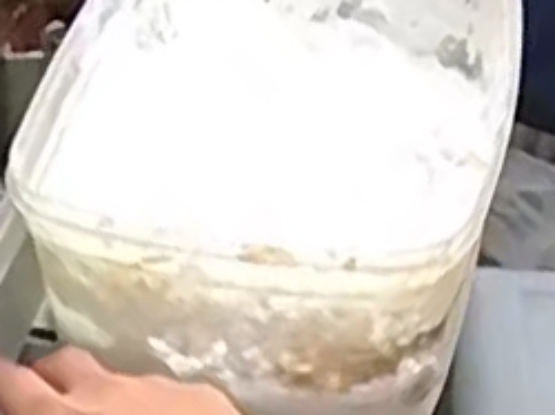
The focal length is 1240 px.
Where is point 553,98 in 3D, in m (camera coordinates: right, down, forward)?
(0.390, -0.154, 1.734)

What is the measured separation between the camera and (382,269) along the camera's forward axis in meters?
0.491

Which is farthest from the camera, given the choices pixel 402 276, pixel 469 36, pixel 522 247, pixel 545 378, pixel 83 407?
pixel 522 247

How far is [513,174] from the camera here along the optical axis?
1.706 meters

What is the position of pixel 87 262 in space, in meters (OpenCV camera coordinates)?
(-0.079, 0.023, 0.526)

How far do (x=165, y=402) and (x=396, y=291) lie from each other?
10.7cm

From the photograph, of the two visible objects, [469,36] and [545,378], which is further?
[545,378]

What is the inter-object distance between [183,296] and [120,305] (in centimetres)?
3.3

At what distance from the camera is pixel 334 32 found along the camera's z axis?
74.2 centimetres

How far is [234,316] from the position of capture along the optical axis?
0.523 metres

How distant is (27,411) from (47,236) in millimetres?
93

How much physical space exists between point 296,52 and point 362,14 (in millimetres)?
46

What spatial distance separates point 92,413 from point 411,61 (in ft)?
1.200

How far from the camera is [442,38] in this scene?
727 mm

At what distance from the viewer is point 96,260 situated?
52.1 cm

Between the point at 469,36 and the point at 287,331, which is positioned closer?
the point at 287,331

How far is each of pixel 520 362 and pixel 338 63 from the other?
0.299 metres

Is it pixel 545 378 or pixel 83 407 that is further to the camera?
pixel 545 378

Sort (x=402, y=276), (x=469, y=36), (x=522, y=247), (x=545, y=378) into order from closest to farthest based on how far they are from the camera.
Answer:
(x=402, y=276) < (x=469, y=36) < (x=545, y=378) < (x=522, y=247)

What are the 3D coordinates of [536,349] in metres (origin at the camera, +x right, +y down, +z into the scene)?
(0.196, 0.108, 0.927)

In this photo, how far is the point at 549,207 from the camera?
5.681 feet

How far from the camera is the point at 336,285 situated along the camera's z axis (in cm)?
49.8

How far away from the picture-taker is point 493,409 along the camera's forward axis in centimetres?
87.7
